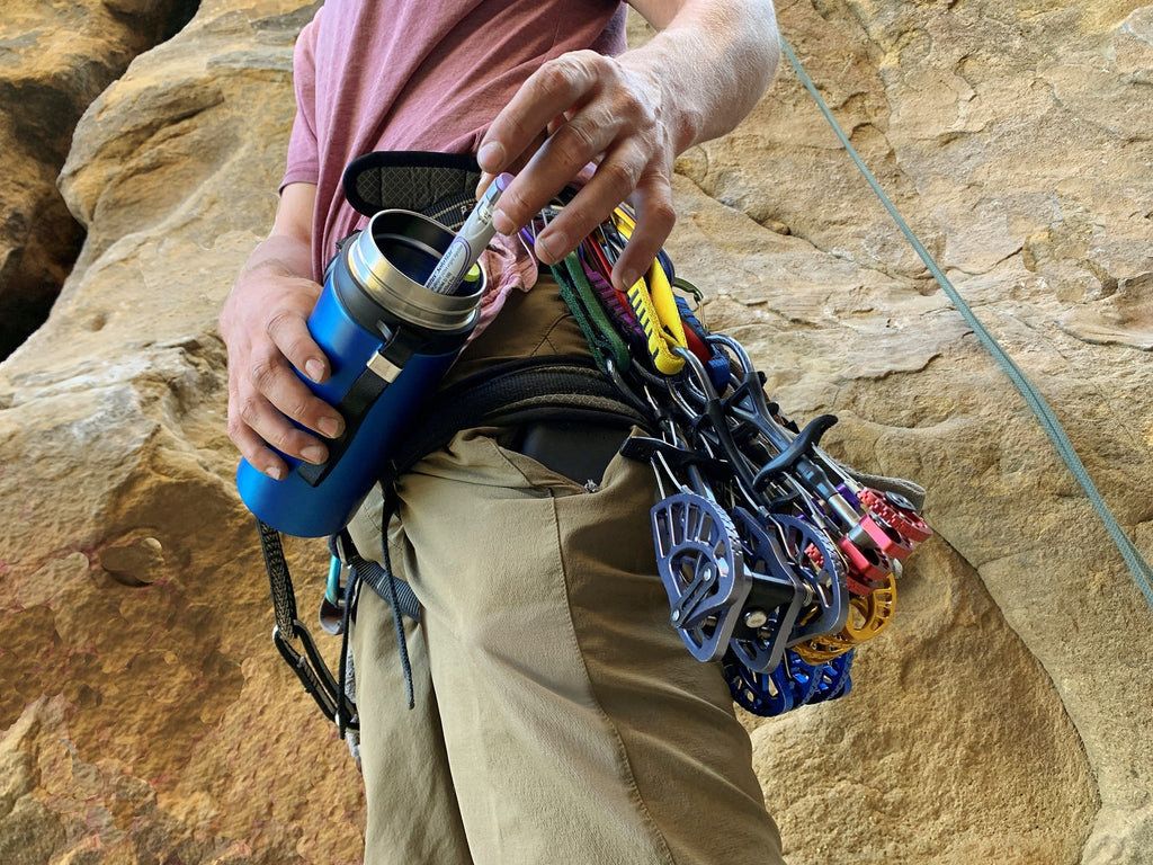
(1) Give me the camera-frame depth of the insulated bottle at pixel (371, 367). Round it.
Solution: 32in
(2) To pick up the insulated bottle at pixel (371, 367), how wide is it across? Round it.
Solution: 4in
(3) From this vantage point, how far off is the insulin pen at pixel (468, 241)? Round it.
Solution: 31in
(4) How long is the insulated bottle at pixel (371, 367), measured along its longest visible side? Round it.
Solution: 9in
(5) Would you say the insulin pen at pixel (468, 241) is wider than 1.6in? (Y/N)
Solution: N
